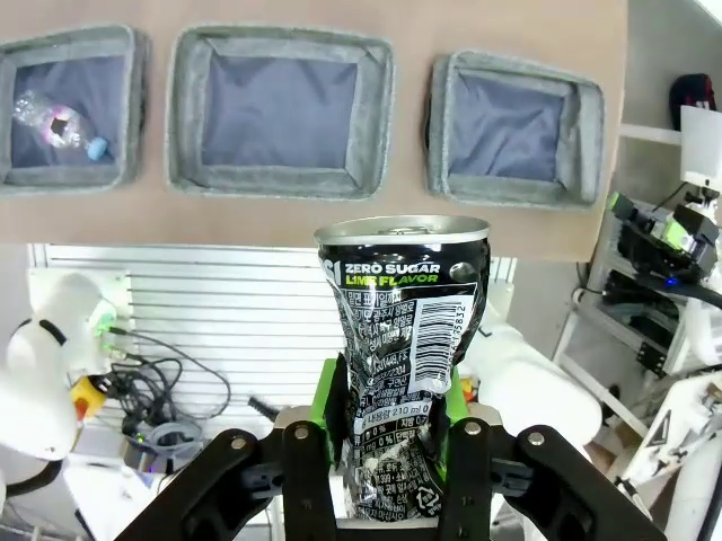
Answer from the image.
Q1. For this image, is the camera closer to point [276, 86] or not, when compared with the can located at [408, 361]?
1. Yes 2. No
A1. 2

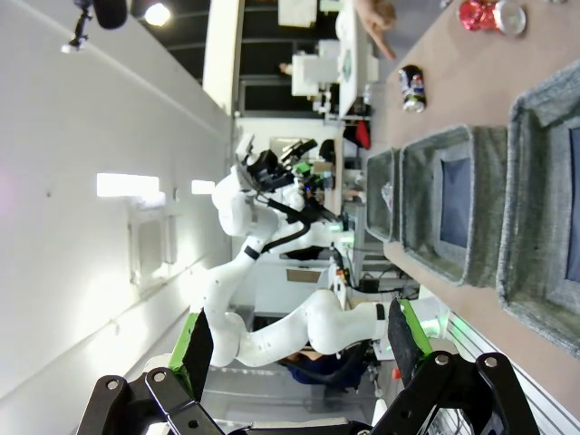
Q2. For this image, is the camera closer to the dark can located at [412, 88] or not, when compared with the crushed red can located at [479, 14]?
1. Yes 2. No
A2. 2

